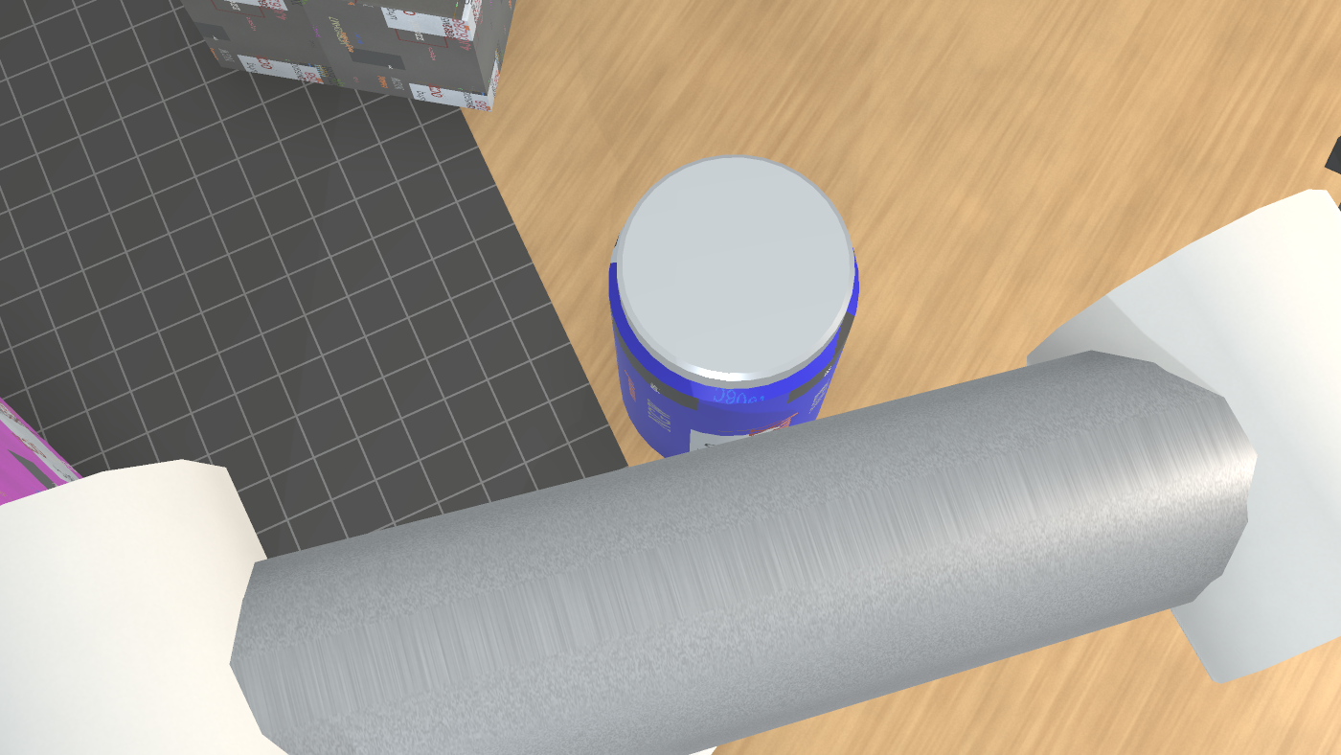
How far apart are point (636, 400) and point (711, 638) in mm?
332

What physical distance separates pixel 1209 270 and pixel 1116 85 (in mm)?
425

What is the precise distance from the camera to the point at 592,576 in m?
0.29

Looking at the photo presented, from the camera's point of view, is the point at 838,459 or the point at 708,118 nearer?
the point at 838,459

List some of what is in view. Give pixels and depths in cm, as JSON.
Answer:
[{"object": "jar", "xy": [729, 302], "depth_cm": 54.5}]

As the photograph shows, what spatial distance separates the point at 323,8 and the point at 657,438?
0.723 feet

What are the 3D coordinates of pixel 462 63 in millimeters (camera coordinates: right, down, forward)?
(-88, -132, 682)

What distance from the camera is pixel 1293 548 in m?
0.32

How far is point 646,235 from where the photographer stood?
551mm

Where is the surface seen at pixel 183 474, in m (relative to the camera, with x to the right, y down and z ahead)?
(-0.088, 0.018, 0.293)

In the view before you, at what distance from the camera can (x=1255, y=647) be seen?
13.07 inches

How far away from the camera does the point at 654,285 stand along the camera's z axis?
547 mm

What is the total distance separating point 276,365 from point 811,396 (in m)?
0.25

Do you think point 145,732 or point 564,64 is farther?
point 564,64

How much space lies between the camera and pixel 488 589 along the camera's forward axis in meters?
0.29

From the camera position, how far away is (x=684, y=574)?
0.30 m

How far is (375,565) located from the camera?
0.29 m

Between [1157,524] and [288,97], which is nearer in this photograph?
[1157,524]
